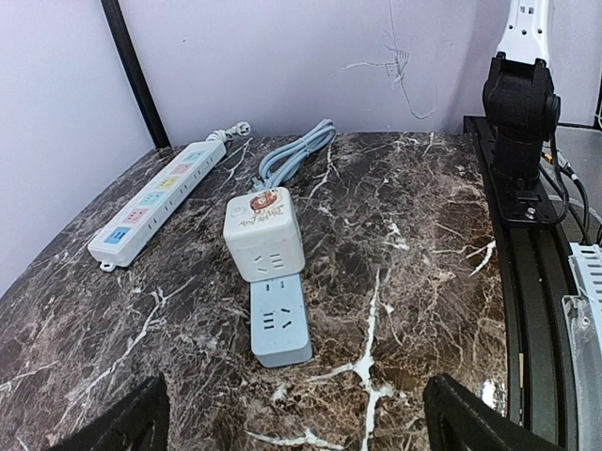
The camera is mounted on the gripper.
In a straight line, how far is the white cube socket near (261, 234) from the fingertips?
6.4 in
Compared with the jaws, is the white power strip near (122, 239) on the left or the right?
Left
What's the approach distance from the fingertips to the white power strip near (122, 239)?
11.0 in
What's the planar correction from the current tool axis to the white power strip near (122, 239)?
Left: 9.0 in / down: 3.3 in
